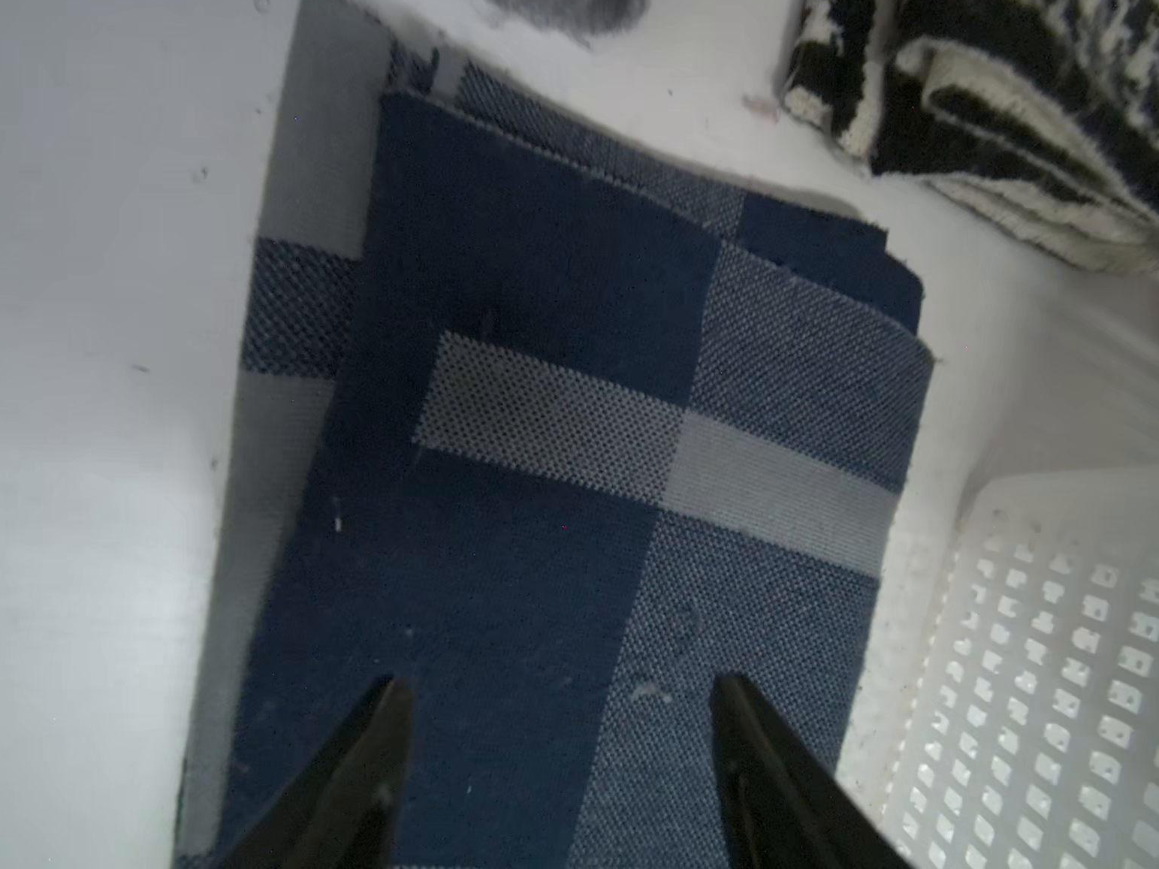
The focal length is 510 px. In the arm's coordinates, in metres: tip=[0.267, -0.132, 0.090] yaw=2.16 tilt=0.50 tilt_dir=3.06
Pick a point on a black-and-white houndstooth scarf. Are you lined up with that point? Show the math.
Black-and-white houndstooth scarf: pixel (1049, 88)
Spot straight below the gripper: (501, 572)
Error right in the image ≈ 0.173 m
Error up in the image ≈ 0.140 m
Image right, in the arm's axes = (cos(yaw), sin(yaw)) = (cos(2.16), sin(2.16)) = (-0.556, 0.831)
Image up, in the arm's axes = (-sin(yaw), cos(yaw)) = (-0.831, -0.556)
Move = error right * image right + error up * image up = 0.173 * (-0.556, 0.831) + 0.140 * (-0.831, -0.556) = (-0.213, 0.066) m
New position = tip + move = (0.267, -0.132) + (-0.213, 0.066) = (0.054, -0.066) m
Length of the move = sqrt((-0.213)^2 + 0.066^2) = 0.223 m
Lined up (within 0.02 m)? 0.223 >= 0.02, so no
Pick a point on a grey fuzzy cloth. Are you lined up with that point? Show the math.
Grey fuzzy cloth: pixel (579, 0)
Spot straight below the gripper: (501, 572)
Error right in the image ≈ 0.025 m
Error up in the image ≈ 0.156 m
Image right, in the arm's axes = (cos(yaw), sin(yaw)) = (cos(2.16), sin(2.16)) = (-0.556, 0.831)
Image up, in the arm's axes = (-sin(yaw), cos(yaw)) = (-0.831, -0.556)
Move = error right * image right + error up * image up = 0.025 * (-0.556, 0.831) + 0.156 * (-0.831, -0.556) = (-0.144, -0.066) m
New position = tip + move = (0.267, -0.132) + (-0.144, -0.066) = (0.123, -0.198) m
Length of the move = sqrt((-0.144)^2 + (-0.066)^2) = 0.158 m
Lined up (within 0.02 m)? 0.158 >= 0.02, so no
